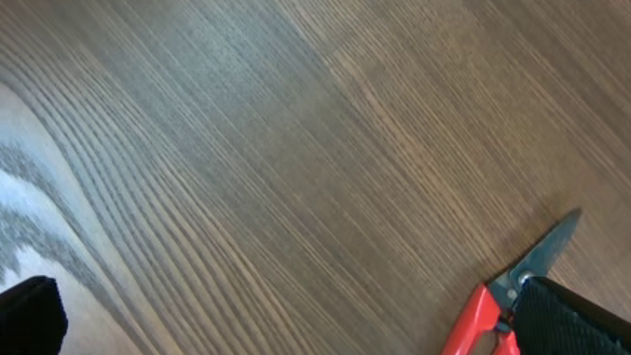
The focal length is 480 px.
Input: how much distance between gripper fingers and the red pliers
Options: 26 cm | 12 cm | 56 cm | 119 cm
Output: 26 cm
